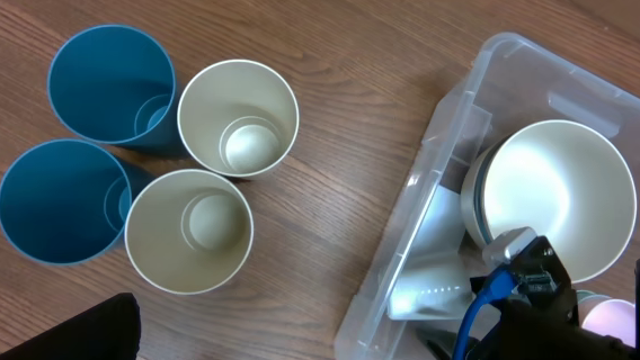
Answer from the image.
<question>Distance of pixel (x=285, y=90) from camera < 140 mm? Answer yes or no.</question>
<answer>No.</answer>
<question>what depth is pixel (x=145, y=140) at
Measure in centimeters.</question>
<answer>It's about 28.1 cm away.</answer>
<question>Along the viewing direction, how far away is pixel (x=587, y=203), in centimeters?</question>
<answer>I'd say 41.7 cm.</answer>
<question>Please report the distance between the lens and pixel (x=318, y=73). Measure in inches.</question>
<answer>Around 18.1 in.</answer>
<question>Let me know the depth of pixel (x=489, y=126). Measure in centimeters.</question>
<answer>Looks like 46.9 cm.</answer>
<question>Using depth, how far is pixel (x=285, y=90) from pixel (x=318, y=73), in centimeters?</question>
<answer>About 17.9 cm, straight-line.</answer>
